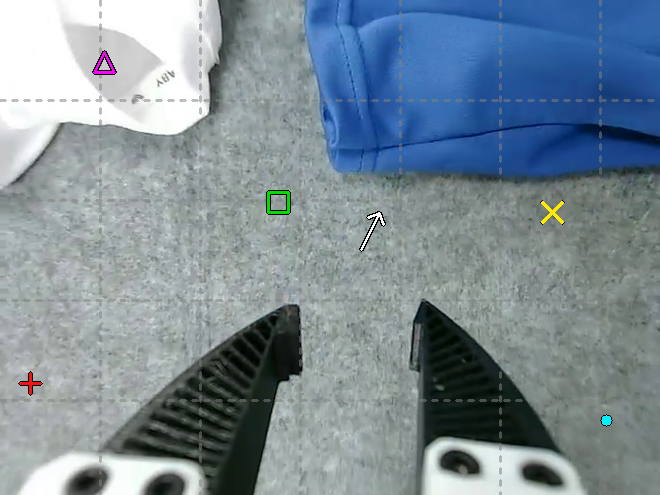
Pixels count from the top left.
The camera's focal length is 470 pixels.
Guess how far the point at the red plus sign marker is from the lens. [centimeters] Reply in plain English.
23 cm, roughly.

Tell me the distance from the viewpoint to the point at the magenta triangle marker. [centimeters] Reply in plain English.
19 cm or so.

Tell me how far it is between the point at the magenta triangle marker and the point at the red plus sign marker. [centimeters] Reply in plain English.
~16 cm

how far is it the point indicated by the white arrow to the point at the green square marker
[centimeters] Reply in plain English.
~5 cm

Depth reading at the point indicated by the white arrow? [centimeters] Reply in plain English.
About 21 cm.

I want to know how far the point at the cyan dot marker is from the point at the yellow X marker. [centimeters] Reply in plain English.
About 10 cm, straight-line.

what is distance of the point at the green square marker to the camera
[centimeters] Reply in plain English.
About 21 cm from the camera.

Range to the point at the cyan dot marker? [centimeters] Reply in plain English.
Depth: 21 cm.

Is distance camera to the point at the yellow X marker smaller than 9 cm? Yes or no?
No

